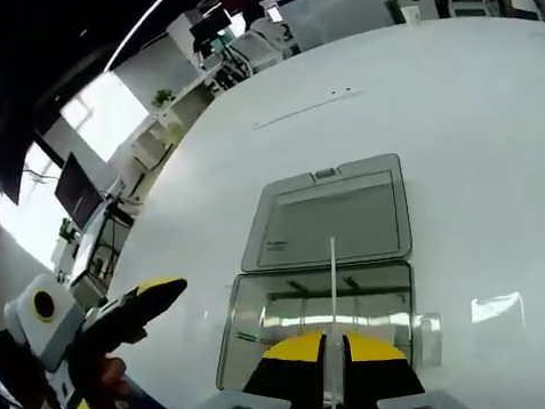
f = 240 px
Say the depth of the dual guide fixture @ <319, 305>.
Roughly 210 mm.
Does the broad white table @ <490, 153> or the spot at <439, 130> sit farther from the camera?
The spot at <439, 130>.
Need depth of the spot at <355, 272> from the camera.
Roughly 178 mm.
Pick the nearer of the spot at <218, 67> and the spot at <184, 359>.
The spot at <184, 359>.
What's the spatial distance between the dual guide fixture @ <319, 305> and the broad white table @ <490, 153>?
Roughly 260 mm.
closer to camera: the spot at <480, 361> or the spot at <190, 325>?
The spot at <480, 361>.
